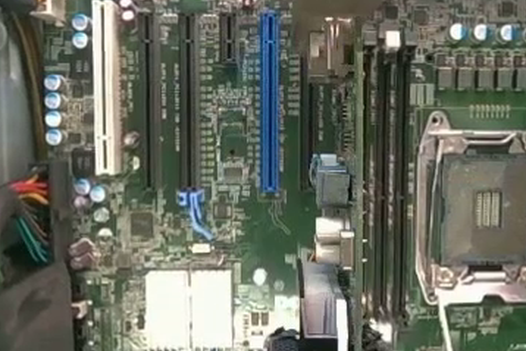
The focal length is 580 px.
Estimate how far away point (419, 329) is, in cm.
31.0
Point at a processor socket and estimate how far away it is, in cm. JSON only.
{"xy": [488, 204], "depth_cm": 30.6}
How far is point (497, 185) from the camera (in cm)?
30.5
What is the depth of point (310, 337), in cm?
13.2
